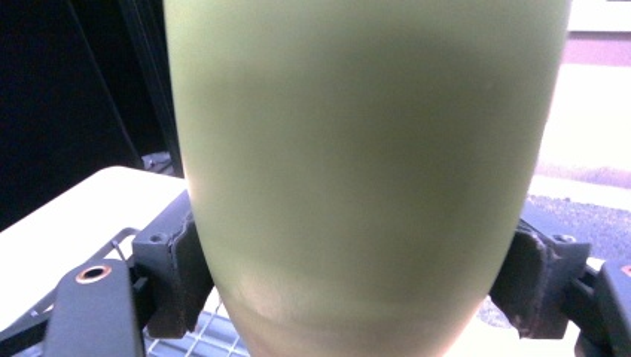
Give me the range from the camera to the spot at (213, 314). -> Approximately 10.9 inches
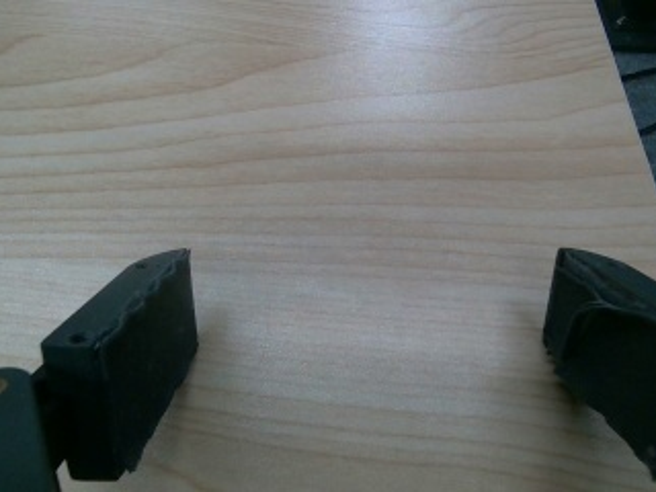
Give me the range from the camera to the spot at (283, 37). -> Approximately 6.0 inches
